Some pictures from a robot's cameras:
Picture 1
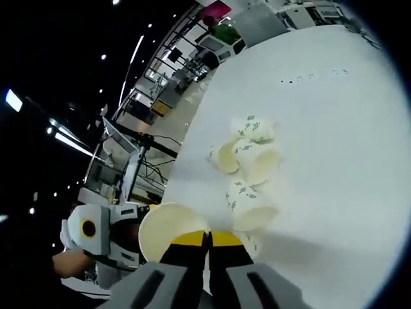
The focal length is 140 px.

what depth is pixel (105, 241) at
about 13.5 centimeters
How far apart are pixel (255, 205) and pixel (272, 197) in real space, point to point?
about 6.4 centimeters
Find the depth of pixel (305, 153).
about 21.0 centimeters
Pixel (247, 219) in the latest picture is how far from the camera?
about 20.7 centimeters
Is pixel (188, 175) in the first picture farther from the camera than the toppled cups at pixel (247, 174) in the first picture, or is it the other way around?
pixel (188, 175) in the first picture
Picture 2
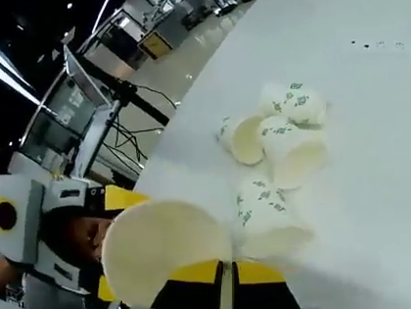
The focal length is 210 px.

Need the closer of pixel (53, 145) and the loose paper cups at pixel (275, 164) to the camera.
the loose paper cups at pixel (275, 164)
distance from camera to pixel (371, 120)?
about 21.6 centimeters
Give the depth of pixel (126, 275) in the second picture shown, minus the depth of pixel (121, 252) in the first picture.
-4.3 centimeters
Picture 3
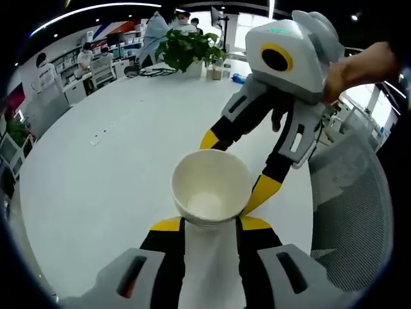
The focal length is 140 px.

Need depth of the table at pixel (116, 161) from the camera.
about 26.6 centimeters
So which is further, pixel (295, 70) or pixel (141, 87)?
pixel (141, 87)
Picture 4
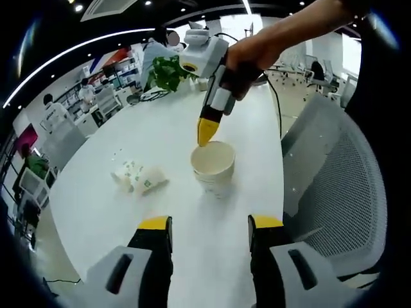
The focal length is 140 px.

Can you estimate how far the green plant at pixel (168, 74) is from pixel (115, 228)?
about 77.2 centimeters
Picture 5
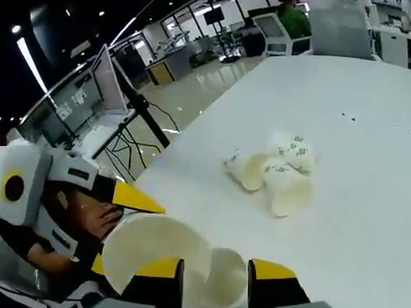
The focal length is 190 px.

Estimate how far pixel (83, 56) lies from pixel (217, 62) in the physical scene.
about 394.6 centimeters
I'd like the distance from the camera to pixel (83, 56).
about 407.8 centimeters
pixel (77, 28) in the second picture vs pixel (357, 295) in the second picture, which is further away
pixel (77, 28) in the second picture
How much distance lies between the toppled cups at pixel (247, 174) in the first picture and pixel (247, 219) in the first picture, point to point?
about 8.4 centimeters
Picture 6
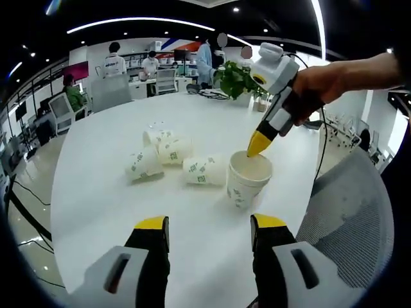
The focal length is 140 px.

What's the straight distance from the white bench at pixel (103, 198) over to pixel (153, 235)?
about 25.6 centimeters
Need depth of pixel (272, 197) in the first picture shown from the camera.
about 23.2 centimeters
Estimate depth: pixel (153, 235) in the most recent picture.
about 7.2 centimeters
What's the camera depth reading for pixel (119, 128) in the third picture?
about 34.7 centimeters
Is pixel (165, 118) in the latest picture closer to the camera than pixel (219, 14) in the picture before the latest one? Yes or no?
yes
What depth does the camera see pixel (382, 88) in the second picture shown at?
about 21.8 centimeters
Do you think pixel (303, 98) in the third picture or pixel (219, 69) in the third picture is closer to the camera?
pixel (303, 98) in the third picture
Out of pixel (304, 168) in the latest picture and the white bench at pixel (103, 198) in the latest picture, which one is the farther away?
pixel (304, 168) in the latest picture
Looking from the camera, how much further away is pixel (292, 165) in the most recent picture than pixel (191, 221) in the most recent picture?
about 15.4 centimeters
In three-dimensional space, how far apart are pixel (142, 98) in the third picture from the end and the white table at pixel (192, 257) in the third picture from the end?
about 118.0 centimeters
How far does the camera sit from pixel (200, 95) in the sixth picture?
about 109.1 centimeters
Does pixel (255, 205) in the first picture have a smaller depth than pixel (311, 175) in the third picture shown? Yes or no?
yes
